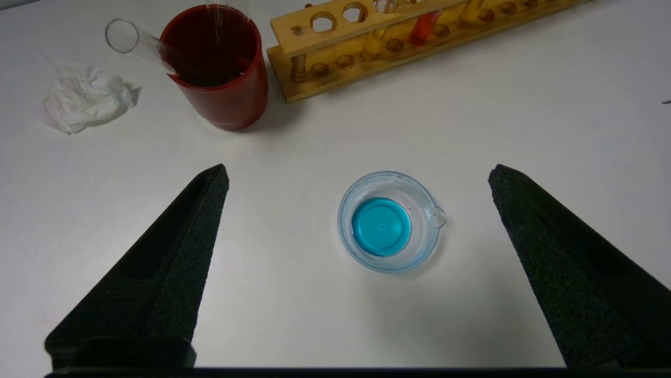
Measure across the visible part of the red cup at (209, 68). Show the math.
True size ≈ 7.5 cm
Opposite edges: (170, 77), (263, 58)
Apparent size = √((263 − 170)² + (77 − 58)²) = 95 px
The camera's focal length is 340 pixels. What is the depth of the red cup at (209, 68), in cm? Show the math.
Distance from the camera = focal length × true size / apparent size = 340 × 7.5 / 95 = 26.8 cm
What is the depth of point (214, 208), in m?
0.11
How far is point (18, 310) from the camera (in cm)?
30.0
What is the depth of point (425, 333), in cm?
30.7
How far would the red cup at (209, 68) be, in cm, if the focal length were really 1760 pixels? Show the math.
Distance from the camera = focal length × true size / apparent size = 1760 × 7.5 / 95 = 138.9 cm
